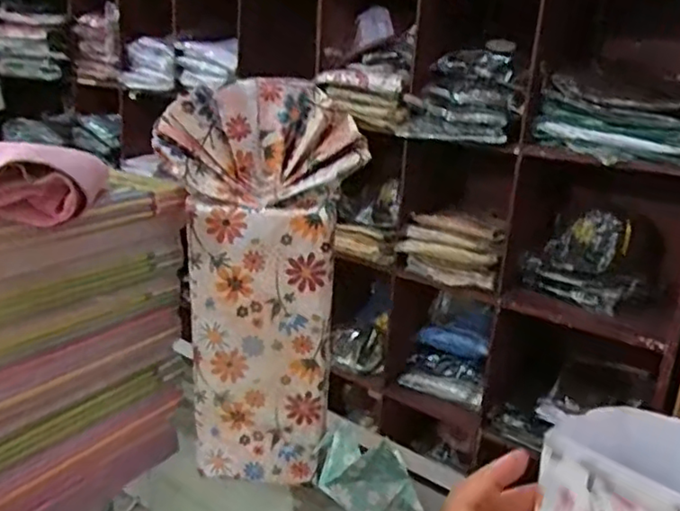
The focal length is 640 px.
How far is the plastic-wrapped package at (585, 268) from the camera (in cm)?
132.6
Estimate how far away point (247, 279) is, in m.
0.451
